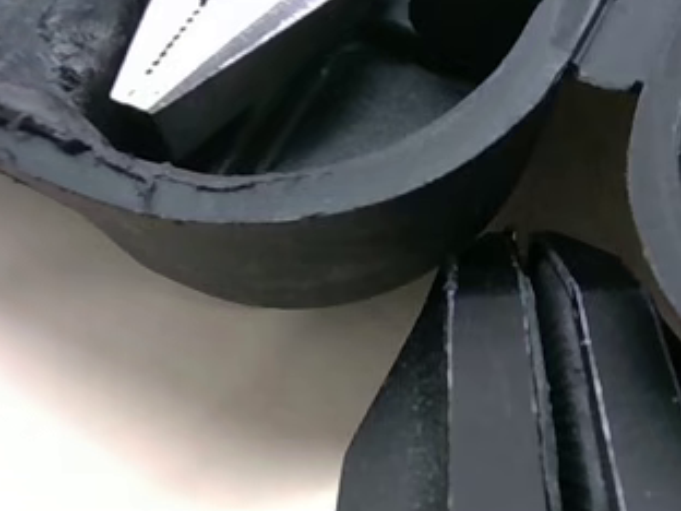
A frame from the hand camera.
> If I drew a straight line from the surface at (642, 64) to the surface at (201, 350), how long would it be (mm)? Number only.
58
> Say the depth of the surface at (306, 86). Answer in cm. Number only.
9.7
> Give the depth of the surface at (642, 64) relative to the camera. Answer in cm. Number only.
7.4
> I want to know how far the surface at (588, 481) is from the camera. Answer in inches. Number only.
2.4
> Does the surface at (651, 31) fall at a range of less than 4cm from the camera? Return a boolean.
false
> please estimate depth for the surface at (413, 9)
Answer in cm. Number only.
9.6
